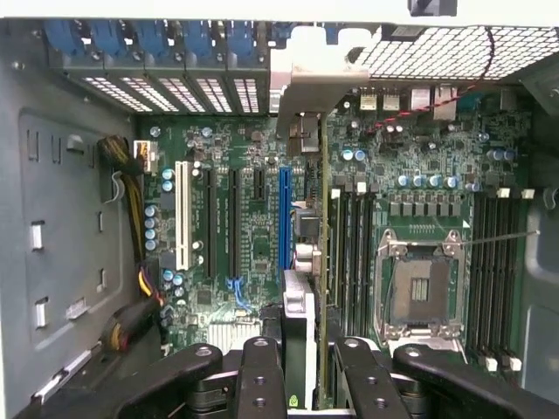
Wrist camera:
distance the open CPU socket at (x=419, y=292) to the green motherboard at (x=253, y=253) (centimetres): 14.5
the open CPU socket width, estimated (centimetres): 7.6
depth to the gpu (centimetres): 12.7
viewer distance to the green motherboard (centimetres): 28.6
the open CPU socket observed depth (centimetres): 29.1
